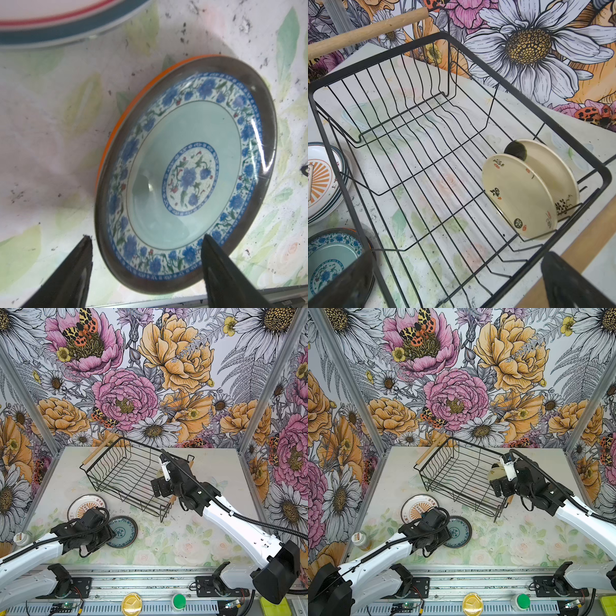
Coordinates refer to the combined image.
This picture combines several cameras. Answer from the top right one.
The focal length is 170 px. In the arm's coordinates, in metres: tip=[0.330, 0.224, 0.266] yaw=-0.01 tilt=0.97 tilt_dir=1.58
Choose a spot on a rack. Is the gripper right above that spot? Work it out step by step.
Rack: at (360, 34)
Where the gripper would land: (458, 263)
Gap right in the image: about -0.177 m
Gap up in the image: about 0.345 m
Image right, in the arm's axes = (cos(yaw), sin(yaw)) = (cos(-0.01), sin(-0.01)) = (1.000, -0.010)
Image up, in the arm's axes = (-sin(yaw), cos(yaw)) = (0.010, 1.000)
Move = gap right * image right + gap up * image up = -0.177 * (1.000, -0.010) + 0.345 * (0.010, 1.000) = (-0.174, 0.347) m
Target = tip + move = (0.330, 0.224) + (-0.174, 0.347) = (0.156, 0.571) m
Length of the move = sqrt((-0.174)^2 + 0.347^2) = 0.388 m
Lined up (within 0.02 m)? 0.388 >= 0.02, so no
